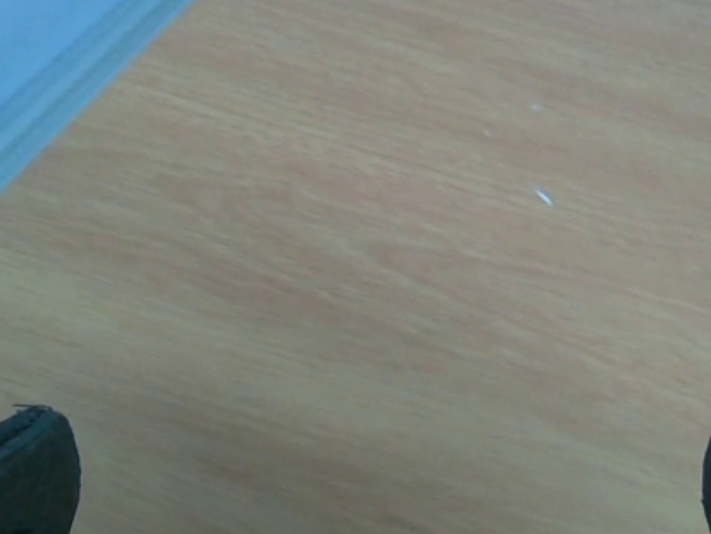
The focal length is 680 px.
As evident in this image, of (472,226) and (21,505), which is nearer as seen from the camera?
(21,505)

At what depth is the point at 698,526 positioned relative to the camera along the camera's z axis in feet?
0.661

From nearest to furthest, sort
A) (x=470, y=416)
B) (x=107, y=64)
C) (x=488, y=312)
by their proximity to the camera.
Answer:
1. (x=470, y=416)
2. (x=488, y=312)
3. (x=107, y=64)

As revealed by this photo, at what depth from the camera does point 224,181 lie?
10.74 inches

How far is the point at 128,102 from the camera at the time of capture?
11.74 inches

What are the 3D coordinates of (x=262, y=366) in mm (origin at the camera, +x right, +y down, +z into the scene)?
(-30, 32, 224)

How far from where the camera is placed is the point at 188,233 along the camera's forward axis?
25.6 centimetres

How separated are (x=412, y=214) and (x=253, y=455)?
0.113 m

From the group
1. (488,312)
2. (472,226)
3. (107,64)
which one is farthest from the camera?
(107,64)

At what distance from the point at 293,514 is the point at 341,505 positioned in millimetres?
14

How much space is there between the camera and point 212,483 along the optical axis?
0.655ft

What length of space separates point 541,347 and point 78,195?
0.599ft

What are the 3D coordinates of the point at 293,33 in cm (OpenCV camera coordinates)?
(-3.2, -12.0, 34.1)

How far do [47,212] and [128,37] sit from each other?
0.497ft

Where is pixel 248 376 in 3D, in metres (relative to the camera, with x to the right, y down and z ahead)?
(-0.034, 0.035, 0.221)

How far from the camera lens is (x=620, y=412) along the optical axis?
223 millimetres

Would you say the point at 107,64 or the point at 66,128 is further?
the point at 107,64

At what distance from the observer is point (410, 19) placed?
1.174 ft

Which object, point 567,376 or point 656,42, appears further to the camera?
point 656,42

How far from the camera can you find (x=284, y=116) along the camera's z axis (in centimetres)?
30.1

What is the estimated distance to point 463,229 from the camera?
0.267 meters

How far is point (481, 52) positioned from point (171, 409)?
0.781 feet

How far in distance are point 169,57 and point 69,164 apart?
0.080 m
